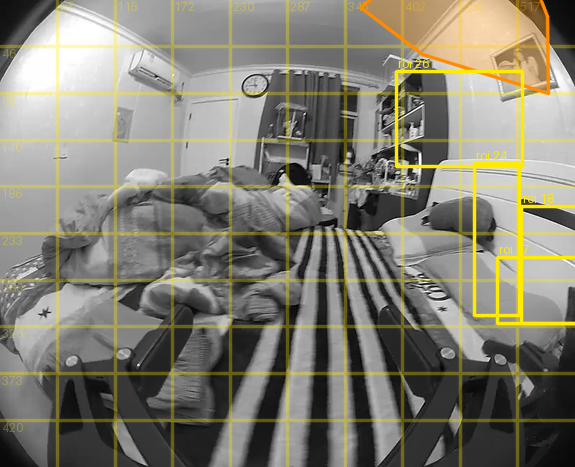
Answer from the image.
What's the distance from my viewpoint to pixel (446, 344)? Roughly 37.7 cm from the viewpoint.
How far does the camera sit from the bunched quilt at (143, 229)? Looks like 53.7 cm.
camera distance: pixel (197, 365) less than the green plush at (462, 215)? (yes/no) Yes.
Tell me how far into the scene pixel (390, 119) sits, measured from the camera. Roughly 201.3 cm from the viewpoint.
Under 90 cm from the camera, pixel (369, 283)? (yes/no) Yes.
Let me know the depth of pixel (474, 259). Its depth is about 65.3 cm.
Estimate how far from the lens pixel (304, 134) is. It's roughly 275.0 cm from the lens.
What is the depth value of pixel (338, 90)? The camera is 252.3 cm from pixel (338, 90).
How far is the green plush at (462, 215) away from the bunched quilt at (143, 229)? Roughly 124.9 cm in a straight line.
